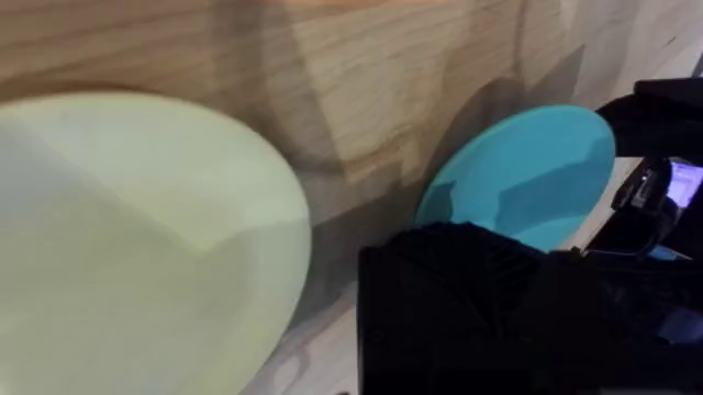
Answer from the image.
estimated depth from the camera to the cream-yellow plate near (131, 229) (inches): 3.7
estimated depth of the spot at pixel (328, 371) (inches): 7.9
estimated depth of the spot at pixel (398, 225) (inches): 7.4
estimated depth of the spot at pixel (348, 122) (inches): 5.3
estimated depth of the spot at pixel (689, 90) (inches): 8.6
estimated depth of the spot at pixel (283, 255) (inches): 5.0
